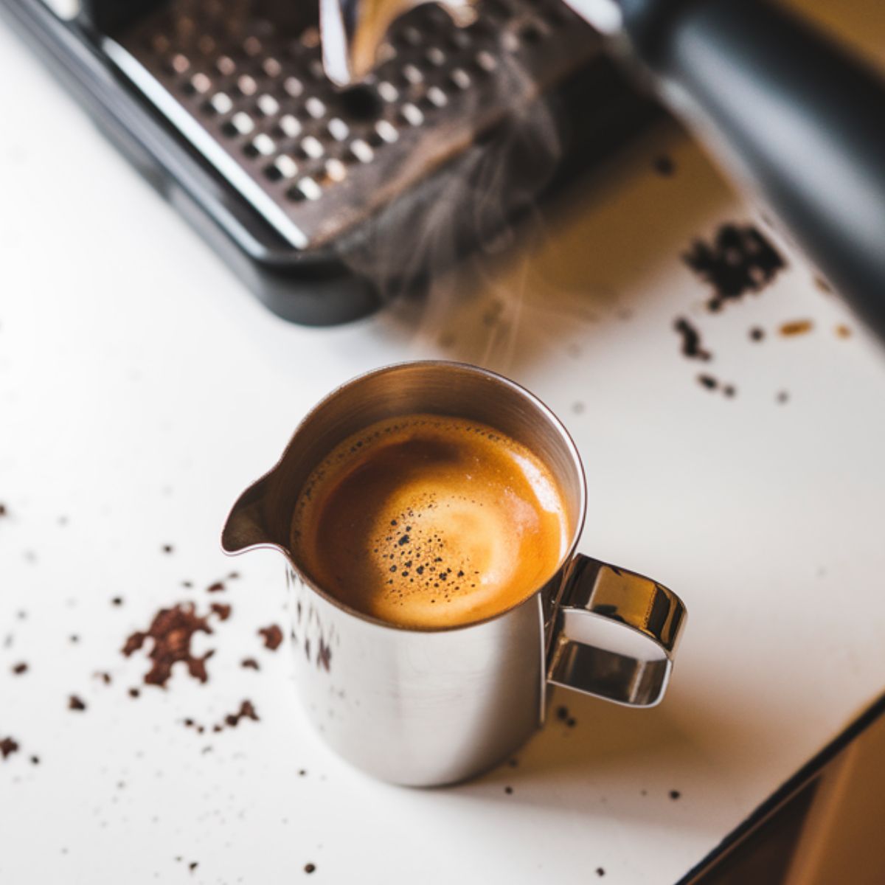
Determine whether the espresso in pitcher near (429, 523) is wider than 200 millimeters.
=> no
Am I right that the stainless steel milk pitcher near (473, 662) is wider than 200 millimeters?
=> no
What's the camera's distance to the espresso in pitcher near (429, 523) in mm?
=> approximately 395 millimeters
